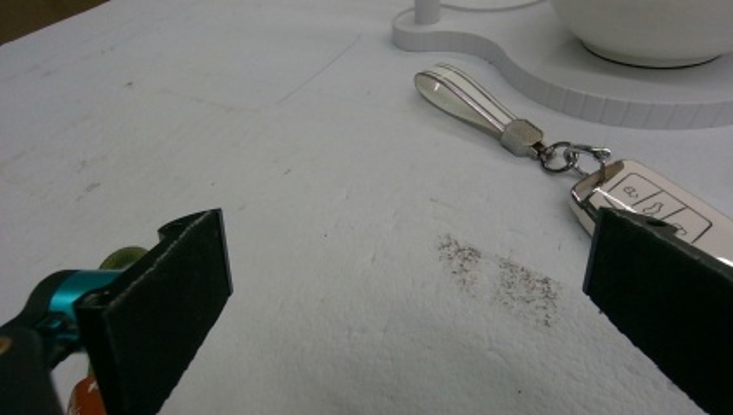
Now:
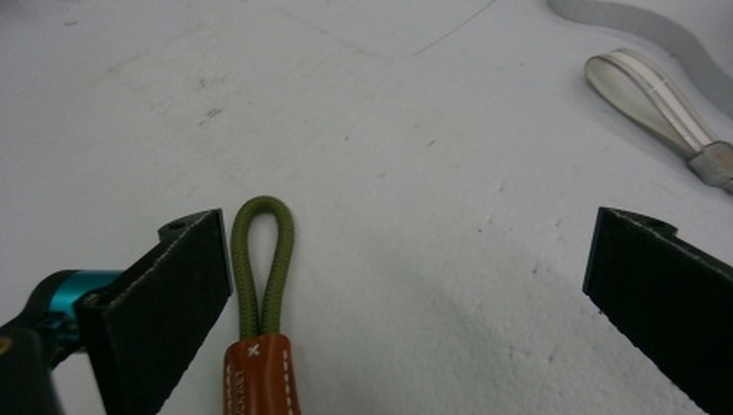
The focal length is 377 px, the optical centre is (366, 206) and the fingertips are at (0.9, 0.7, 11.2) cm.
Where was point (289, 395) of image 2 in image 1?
out of view
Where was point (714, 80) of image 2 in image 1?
[516, 75]
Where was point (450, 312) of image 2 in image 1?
[295, 310]
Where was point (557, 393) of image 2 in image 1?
[389, 359]
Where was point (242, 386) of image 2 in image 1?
out of view
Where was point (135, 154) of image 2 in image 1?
[10, 239]
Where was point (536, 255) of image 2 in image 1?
[375, 244]
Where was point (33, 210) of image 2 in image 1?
out of view
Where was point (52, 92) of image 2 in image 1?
out of view
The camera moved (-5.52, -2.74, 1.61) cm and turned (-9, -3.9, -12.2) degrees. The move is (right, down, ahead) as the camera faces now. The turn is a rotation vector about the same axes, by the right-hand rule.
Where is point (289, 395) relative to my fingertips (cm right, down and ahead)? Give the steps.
Match in image 1: out of view, so can't triangulate
Depth by eye ≈ 11.9 cm
Right of the camera = (x − centre x) × depth / focal length = (289 − 366) × 11.9 / 377 = -2.4 cm
Down from the camera = (y − centre y) × depth / focal length = (395 − 206) × 11.9 / 377 = 6.0 cm
From the fingertips = (right, down, depth) − fingertips = (-2.4, 6.0, 11.9) − (0.9, 0.7, 11.2) = (-3.3, 5.3, 0.7) cm
If I closed now, would that point be between the fingertips? no
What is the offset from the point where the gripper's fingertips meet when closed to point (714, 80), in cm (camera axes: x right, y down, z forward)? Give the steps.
Match in image 1: (516, 75)
Lens distortion: small
Corrected for the turn = (516, 75) rotated by (9, 3.9, 12.2) degrees = (591, 41)
Shift in x = 591 − 714 = -123 px
Pixels from centre = 591 − 366 = 225 px
Depth = (focal length × move right − pixels from centre × move ahead) / shift = (377 × (-5.52) − 225 × 1.61) / (-123) = (-2081.04 − 362.25) / (-123) = -2443.29 / (-123) = 19.9 cm
Right of the camera ≈ 18.6 cm
Down from the camera ≈ -6.7 cm
From the fingertips = (right, down, depth) − fingertips = (18.6, -6.7, 19.9) − (0.9, 0.7, 11.2) = (17.7, -7.4, 8.7) cm
If I closed now, would that point be between the fingertips? no
